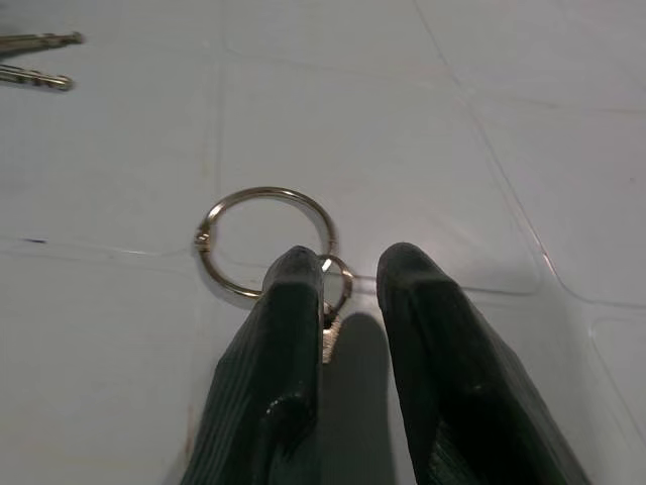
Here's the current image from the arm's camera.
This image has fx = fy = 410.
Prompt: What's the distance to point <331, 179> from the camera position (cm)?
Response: 14.2 cm

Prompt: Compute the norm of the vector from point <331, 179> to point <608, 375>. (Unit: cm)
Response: 10.1 cm

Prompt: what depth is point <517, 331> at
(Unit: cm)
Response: 11.7 cm

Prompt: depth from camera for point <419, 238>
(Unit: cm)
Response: 13.3 cm

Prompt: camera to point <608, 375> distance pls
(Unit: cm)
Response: 11.3 cm

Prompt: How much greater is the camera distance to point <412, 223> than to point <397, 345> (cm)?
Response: 5.7 cm

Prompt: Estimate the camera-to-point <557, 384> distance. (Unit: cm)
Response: 10.9 cm

